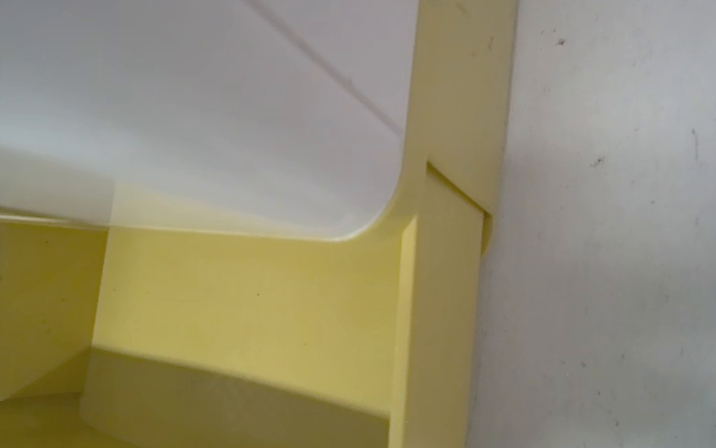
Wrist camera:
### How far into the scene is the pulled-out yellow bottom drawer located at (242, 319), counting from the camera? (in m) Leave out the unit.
0.174

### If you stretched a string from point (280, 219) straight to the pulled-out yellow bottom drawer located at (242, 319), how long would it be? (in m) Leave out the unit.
0.107

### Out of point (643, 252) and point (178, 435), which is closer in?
point (643, 252)

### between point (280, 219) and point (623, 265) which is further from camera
point (623, 265)

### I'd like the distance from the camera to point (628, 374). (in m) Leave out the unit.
0.125

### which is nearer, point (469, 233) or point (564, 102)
point (469, 233)

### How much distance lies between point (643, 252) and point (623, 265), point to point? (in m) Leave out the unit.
0.006

